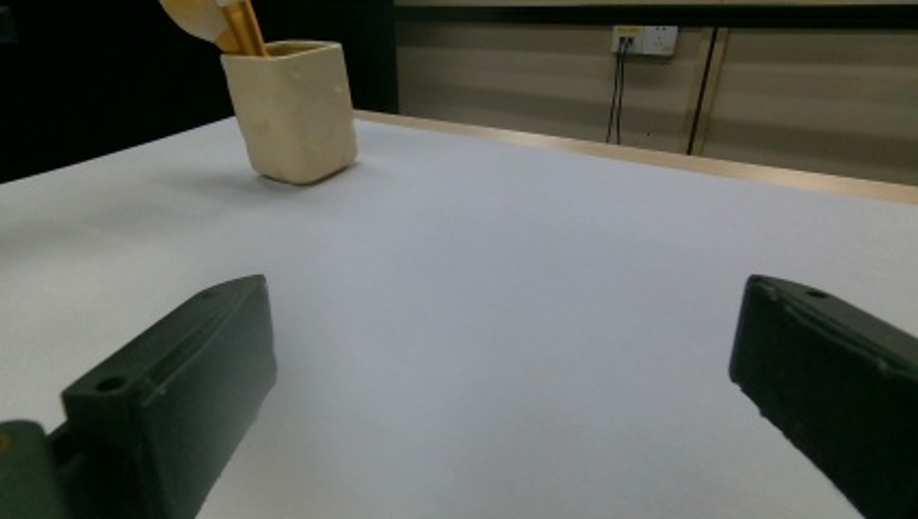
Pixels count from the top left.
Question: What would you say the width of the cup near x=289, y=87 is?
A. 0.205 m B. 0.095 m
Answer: B

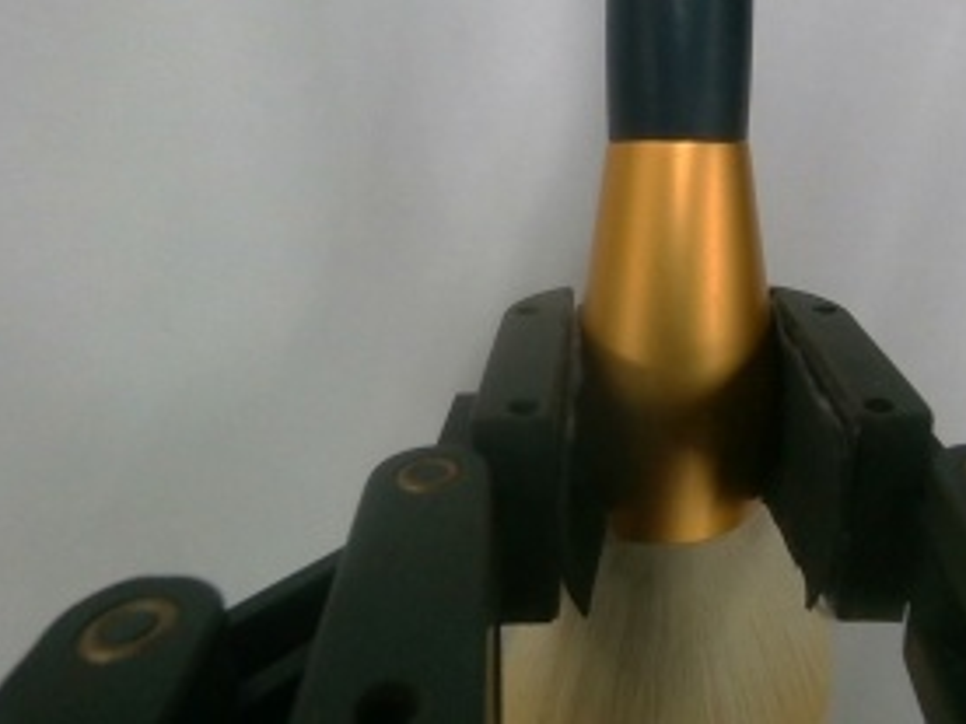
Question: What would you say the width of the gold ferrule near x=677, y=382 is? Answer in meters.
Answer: 0.020 m.

